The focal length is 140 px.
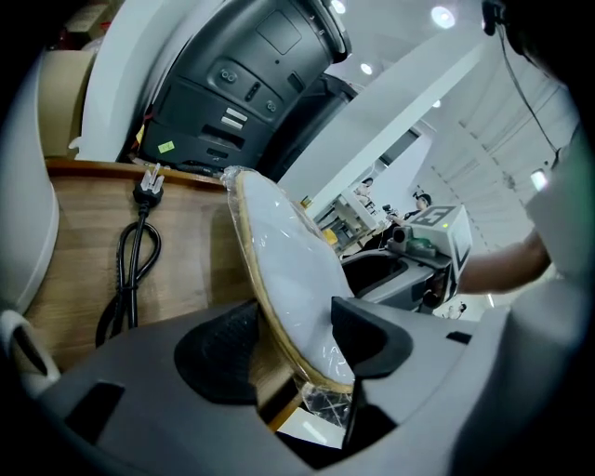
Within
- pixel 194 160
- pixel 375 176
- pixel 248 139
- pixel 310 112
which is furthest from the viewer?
pixel 375 176

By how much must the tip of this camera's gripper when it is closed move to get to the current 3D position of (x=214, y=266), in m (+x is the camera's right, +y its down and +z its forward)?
(-0.096, -0.019, 0.026)

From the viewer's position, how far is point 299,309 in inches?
3.80

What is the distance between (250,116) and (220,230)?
59.7 centimetres

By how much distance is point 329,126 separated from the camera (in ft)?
1.93

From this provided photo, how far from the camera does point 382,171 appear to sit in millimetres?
4840

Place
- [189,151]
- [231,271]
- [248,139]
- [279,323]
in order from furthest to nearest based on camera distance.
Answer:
[248,139], [189,151], [231,271], [279,323]

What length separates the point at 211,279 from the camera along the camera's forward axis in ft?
0.41

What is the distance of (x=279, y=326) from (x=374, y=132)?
727mm

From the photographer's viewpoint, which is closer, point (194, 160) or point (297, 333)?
point (297, 333)

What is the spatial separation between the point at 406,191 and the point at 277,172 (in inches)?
216.34

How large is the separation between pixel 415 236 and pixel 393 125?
639 mm

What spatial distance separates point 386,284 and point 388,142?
77.1 centimetres

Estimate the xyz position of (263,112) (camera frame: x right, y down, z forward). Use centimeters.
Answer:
(-14.2, -53.9, 49.3)

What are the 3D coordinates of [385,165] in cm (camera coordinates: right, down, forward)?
(364.9, -278.3, 481.1)

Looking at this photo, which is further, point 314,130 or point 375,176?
point 375,176

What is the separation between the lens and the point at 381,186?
4.76m

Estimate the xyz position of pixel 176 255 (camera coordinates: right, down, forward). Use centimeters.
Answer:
(-11.7, 2.1, 11.2)

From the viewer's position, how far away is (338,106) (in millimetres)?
705

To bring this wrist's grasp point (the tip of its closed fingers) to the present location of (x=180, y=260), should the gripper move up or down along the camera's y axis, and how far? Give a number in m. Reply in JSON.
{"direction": "up", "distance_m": 0.027}

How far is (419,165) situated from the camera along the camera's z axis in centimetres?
389.2

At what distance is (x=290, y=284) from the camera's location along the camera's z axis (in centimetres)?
10.2

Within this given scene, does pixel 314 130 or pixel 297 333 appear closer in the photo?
pixel 297 333

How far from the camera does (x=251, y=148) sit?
24.71 inches

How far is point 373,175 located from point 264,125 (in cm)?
589.0

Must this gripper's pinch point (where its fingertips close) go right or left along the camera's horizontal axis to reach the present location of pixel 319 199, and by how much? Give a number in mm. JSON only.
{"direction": "right", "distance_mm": 112}

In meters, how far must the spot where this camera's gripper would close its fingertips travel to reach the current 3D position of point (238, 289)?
0.08
